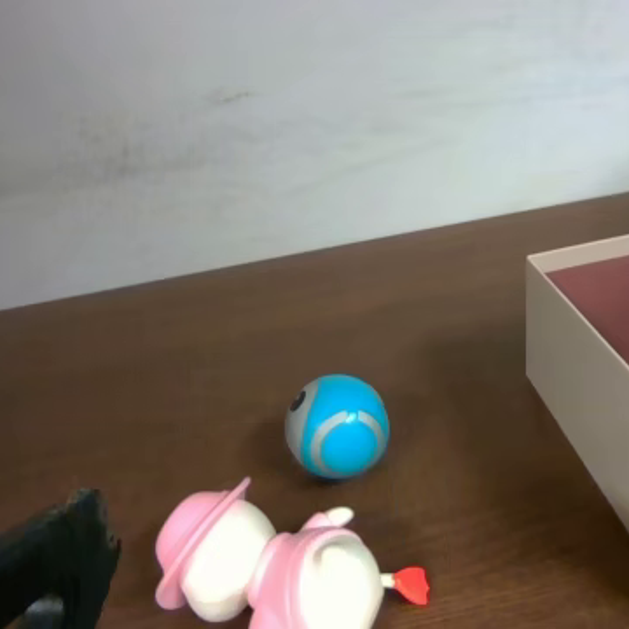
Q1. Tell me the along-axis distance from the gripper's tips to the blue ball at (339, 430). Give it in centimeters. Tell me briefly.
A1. 17.4 centimetres along the approach axis.

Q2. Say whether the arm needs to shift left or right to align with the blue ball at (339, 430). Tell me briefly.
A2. Left, that's it.

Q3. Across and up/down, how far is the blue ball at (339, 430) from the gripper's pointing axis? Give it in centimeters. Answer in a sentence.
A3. Move the gripper 2.6 centimetres to the left and 11.6 centimetres down.

